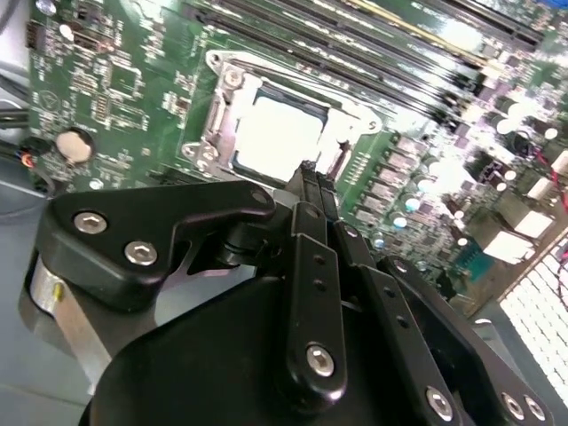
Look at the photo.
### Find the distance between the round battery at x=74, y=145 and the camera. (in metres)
0.210 m

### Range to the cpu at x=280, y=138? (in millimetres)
199 mm

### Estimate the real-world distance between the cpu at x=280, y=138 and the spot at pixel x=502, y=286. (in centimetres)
16.6 cm

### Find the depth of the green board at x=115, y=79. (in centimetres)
19.5 cm

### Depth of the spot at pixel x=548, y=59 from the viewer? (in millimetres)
180 mm

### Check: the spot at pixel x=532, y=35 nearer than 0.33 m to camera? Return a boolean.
true

